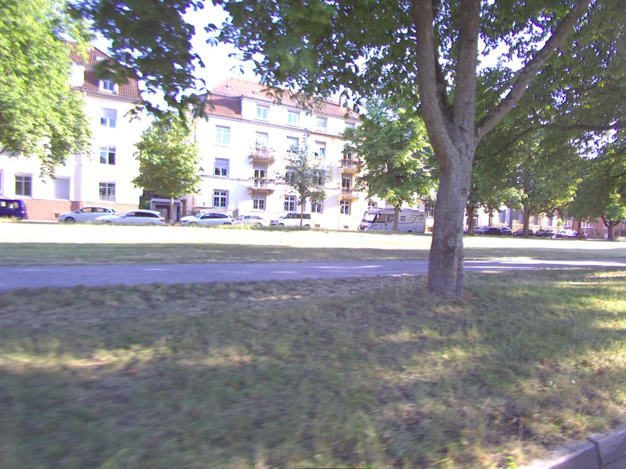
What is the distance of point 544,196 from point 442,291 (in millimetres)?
42889

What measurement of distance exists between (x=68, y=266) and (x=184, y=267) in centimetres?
205

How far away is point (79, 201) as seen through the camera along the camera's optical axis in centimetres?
3659

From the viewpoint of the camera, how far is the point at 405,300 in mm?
5864

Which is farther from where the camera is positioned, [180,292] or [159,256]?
[159,256]

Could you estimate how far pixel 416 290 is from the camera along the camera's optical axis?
6341mm

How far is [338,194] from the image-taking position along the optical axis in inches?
1878

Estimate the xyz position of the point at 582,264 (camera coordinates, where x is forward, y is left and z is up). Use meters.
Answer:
(12.49, -9.09, -0.96)

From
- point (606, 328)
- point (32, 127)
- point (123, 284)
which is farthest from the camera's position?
point (32, 127)

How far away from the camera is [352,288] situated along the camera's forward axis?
21.6 ft

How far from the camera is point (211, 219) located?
32463 millimetres

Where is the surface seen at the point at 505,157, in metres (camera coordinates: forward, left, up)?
(10.28, -5.27, 2.04)

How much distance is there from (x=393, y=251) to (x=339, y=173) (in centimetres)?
3374

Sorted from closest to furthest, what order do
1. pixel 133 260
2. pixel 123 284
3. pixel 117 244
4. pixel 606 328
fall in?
pixel 606 328
pixel 123 284
pixel 133 260
pixel 117 244

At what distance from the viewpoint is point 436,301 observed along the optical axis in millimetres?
5794

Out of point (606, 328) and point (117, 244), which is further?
point (117, 244)

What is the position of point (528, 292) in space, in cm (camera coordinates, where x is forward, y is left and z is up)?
(685, -396, -103)

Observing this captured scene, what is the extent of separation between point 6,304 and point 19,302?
0.13 m

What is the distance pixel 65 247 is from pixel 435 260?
1034 cm

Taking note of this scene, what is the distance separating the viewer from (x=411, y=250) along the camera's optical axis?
1646 cm

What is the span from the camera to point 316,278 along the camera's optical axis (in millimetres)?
7409

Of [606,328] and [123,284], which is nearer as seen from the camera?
[606,328]

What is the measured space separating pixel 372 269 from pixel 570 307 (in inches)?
159
